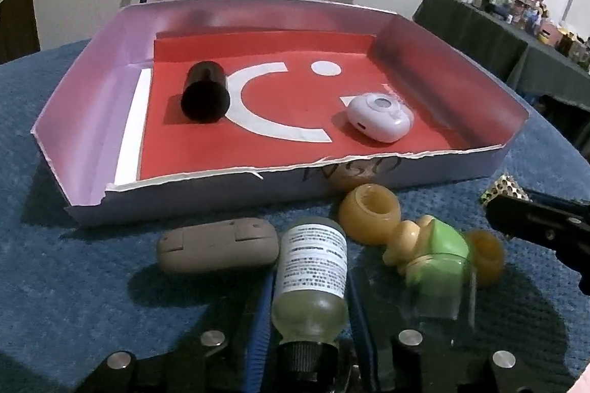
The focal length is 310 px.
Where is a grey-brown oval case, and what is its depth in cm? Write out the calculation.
Position in the image: (217, 251)
Edge pixels: (215, 222), (220, 271)
Apparent size = sqrt((220 - 215)**2 + (271 - 222)**2) = 49 px
Actual size ~ 1.9 cm
Depth = focal length * actual size / apparent size = 310 * 1.9 / 49 = 12.0 cm
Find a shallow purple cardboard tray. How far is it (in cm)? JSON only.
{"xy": [72, 97], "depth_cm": 13.9}
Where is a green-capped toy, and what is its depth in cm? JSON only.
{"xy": [433, 265], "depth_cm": 13.7}
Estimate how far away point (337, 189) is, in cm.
18.2
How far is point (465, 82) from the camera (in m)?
0.25
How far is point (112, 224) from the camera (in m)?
0.15
